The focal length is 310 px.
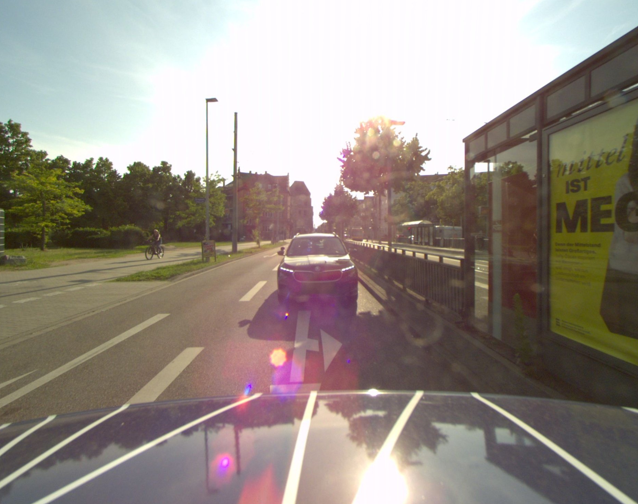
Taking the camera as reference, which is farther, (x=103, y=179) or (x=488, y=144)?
(x=103, y=179)

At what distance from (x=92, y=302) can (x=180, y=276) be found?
4.29 metres

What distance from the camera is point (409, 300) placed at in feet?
22.6

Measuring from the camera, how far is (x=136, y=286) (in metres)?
9.90

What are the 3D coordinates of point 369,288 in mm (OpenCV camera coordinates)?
(1352, 978, 8579)

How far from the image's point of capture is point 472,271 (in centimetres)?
418

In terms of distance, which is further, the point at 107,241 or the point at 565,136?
the point at 107,241

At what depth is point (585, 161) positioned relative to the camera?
93.0 inches

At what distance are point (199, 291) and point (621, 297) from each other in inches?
365

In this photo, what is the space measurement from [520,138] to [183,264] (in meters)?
16.2

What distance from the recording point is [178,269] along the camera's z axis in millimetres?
13968

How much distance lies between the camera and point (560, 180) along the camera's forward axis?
2550 millimetres

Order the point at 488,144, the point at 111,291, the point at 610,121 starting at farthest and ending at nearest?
the point at 111,291 > the point at 488,144 > the point at 610,121

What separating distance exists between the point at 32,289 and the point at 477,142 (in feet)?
38.3

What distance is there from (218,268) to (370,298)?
964cm

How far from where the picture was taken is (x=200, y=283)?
10.9m

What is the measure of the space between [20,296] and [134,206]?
138 feet

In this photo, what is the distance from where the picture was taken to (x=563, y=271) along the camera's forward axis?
2.56 meters

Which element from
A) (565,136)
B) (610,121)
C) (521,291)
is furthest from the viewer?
(521,291)

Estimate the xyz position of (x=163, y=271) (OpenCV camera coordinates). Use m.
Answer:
(-6.52, 0.79, 13.03)

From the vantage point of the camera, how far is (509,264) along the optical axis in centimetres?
351

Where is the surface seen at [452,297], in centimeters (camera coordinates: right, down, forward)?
(196, 67, 472)

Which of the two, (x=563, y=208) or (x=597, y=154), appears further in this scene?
(x=563, y=208)
